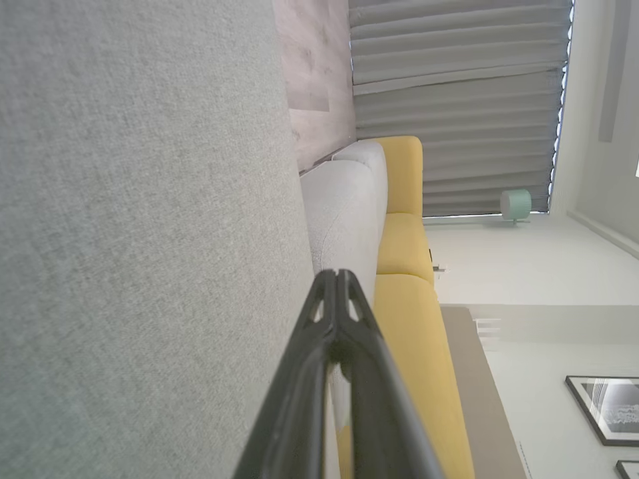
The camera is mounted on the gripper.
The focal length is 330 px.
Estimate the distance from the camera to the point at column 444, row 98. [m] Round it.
3.2 meters
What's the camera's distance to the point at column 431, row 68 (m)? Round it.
3.1 meters
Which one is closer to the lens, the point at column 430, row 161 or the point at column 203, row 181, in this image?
The point at column 203, row 181
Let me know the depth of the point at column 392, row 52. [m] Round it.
3.1 meters
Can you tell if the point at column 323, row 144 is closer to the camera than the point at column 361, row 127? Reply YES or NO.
YES
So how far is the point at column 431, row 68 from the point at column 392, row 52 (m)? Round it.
0.4 meters
